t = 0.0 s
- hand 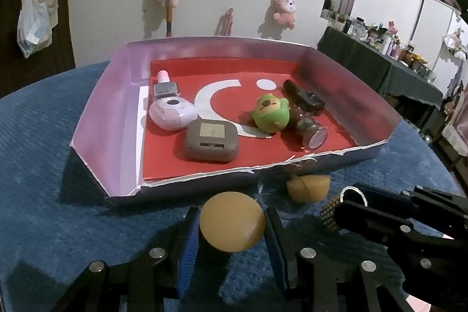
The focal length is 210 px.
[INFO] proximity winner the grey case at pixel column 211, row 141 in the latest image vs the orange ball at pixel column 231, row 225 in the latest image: The orange ball.
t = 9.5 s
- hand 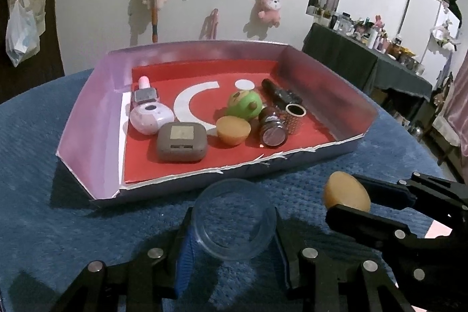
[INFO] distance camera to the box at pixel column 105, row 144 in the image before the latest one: 14.6 cm.
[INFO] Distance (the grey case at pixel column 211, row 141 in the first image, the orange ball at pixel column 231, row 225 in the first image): 8.6 cm.
